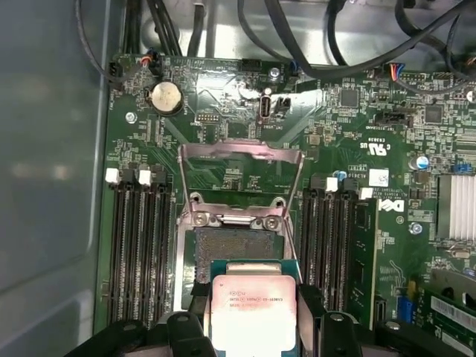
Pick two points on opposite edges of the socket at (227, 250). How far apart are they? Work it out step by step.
Actual span ~ 5.9 cm
Edges: (194, 256), (283, 240)
Span in pixels = sqrt((283 - 194)**2 + (256 - 240)**2) = 90 px
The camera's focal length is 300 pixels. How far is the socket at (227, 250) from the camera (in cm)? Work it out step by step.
Depth = focal length * actual span / span in pixels = 300 * 5.9 / 90 = 19.7 cm
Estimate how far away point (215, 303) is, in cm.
14.9
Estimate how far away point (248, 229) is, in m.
0.193
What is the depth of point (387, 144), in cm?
20.0
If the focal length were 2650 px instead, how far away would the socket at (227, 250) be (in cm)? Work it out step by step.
Depth = focal length * actual span / span in pixels = 2650 * 5.9 / 90 = 173.7 cm
